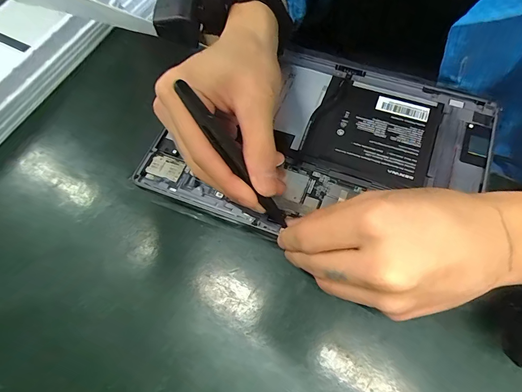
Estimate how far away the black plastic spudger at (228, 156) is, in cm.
20.4
